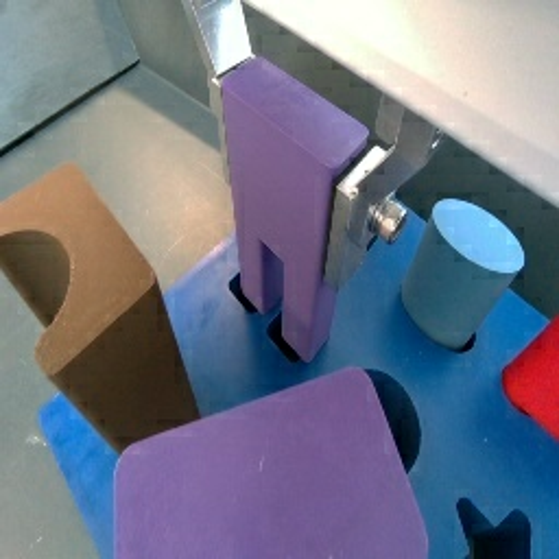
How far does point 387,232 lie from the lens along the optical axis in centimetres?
10.8

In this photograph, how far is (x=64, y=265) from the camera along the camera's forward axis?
94 millimetres

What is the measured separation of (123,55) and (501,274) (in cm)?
41.9

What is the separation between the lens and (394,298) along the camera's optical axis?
20.4 centimetres

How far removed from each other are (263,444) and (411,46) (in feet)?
0.219

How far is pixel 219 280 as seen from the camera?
0.207 m

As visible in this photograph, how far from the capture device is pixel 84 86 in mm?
371

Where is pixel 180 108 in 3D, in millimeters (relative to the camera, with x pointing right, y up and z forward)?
(-101, 140, 370)

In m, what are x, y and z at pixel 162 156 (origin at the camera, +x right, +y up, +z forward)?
(-0.108, 0.091, 0.334)

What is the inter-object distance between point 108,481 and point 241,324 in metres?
0.086

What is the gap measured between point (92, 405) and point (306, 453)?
0.056m

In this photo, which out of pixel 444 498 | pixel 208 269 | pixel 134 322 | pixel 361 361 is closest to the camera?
pixel 134 322

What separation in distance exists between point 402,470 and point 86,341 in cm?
6.9

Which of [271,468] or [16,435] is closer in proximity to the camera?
[271,468]

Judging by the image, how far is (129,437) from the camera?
106mm

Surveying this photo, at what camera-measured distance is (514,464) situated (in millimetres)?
162

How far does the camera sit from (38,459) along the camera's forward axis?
20.5 cm

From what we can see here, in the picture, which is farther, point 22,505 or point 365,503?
point 22,505

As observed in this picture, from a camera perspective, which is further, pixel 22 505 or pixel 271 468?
pixel 22 505

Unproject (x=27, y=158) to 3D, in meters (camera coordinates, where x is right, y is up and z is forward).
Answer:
(-0.239, 0.089, 0.329)

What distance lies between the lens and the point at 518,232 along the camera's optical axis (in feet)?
0.793

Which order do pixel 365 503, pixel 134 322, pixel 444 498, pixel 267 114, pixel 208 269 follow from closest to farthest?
pixel 365 503 < pixel 134 322 < pixel 267 114 < pixel 444 498 < pixel 208 269
